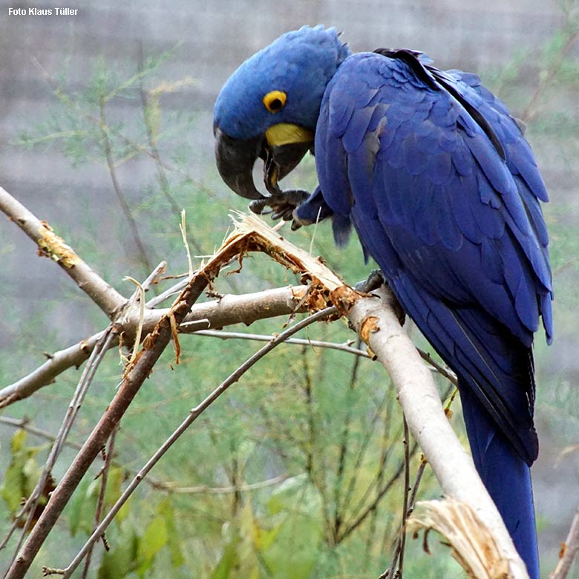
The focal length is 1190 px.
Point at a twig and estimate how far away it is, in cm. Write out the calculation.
Location: (185, 427)
Edges: (63, 578), (332, 306)
Span in pixels = √((332 - 63)² + (578 - 306)²) = 383 px
Actual span ≈ 32.0 cm
Distance = focal length · actual span / span in pixels = 1190 · 32.0 / 383 = 99.4 cm
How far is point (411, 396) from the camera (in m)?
0.879
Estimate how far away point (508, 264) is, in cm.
116.6
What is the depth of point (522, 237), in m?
1.179
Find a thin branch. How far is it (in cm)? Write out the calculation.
Location: (113, 416)
Edges: (10, 577), (217, 254)
Span in pixels = √((217 - 10)² + (577 - 254)²) = 384 px
Actual span ≈ 32.0 cm
Distance = focal length · actual span / span in pixels = 1190 · 32.0 / 384 = 99.2 cm
